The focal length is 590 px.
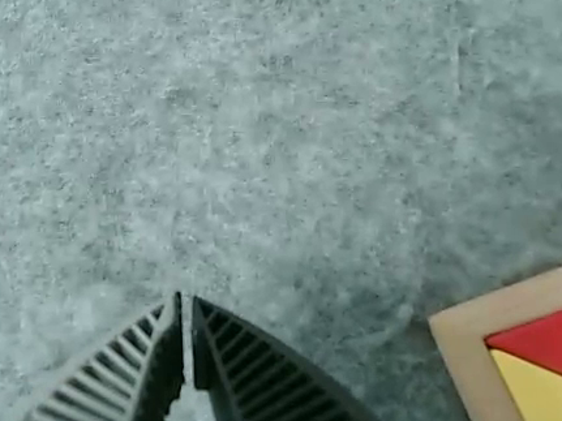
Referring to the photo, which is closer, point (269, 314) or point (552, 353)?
point (552, 353)

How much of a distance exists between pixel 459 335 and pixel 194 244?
0.075 metres

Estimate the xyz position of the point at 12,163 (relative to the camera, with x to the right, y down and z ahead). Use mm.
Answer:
(-91, -16, 195)

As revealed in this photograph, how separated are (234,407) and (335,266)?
70 millimetres

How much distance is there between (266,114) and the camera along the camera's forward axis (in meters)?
0.179

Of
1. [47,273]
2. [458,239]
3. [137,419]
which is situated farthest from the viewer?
[47,273]

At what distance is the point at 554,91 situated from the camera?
6.31 inches

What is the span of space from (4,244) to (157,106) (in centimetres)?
6.6

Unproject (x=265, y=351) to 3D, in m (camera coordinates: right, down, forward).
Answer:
(-0.003, 0.026, 0.107)

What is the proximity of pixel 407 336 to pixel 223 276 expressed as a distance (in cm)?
5.1

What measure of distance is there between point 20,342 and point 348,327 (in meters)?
0.097

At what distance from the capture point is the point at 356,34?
0.594 feet

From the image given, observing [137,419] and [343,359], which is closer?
[137,419]

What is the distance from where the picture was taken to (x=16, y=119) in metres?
0.202

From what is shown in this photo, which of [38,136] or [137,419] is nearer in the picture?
[137,419]

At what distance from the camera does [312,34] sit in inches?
7.29

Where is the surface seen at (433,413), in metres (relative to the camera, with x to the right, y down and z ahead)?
(0.036, 0.048, 0.140)

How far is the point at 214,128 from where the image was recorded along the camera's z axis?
181 mm

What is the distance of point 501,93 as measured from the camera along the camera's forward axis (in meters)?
0.164

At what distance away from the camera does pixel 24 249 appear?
0.597 ft

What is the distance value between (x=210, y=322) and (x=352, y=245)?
0.055 metres

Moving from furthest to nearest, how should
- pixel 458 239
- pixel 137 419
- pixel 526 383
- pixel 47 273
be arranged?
pixel 47 273 > pixel 458 239 > pixel 526 383 > pixel 137 419

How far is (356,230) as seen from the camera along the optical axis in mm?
159
